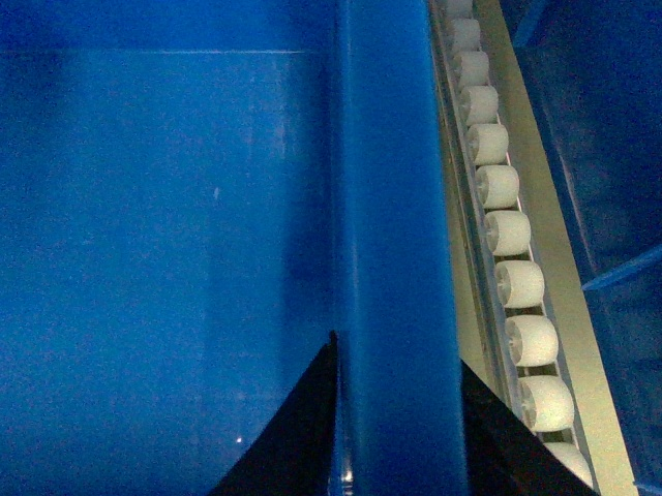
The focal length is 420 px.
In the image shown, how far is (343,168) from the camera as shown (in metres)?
0.071

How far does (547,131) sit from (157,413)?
0.312m

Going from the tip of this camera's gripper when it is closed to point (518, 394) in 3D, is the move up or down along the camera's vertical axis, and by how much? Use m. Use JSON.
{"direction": "down", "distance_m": 0.058}

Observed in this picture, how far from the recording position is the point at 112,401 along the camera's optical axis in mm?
209

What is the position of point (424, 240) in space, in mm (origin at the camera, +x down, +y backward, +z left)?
(-3, -67, -14)

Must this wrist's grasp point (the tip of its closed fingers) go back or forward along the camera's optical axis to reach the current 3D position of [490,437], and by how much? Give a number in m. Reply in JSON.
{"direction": "back", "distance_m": 0.032}

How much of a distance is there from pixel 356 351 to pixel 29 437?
0.219m

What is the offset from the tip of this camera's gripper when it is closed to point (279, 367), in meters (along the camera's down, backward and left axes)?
(0.035, -0.114, 0.039)

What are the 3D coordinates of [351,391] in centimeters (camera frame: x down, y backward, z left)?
(2.2, -6.7, -0.2)

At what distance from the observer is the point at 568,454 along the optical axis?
0.224 meters

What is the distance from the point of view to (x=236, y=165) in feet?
0.804

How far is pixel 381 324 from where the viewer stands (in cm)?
6.6

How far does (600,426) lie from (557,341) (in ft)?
0.170

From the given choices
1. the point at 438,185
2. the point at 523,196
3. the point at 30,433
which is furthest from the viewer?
the point at 523,196

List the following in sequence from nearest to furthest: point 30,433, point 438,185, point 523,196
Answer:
point 438,185 → point 30,433 → point 523,196

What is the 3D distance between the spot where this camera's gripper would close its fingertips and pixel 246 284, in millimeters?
137

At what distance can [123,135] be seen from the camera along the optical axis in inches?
9.77

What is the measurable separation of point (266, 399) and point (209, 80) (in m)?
0.192

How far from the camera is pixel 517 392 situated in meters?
0.242

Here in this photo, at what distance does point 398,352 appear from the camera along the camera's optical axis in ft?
0.216

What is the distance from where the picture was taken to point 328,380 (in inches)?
3.20

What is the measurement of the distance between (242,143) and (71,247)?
112 millimetres

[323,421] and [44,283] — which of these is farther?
[44,283]

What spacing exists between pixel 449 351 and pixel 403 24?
0.196 ft

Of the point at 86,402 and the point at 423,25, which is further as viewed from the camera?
the point at 86,402

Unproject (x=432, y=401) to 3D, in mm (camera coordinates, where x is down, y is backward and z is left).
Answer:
(23, -64, -15)
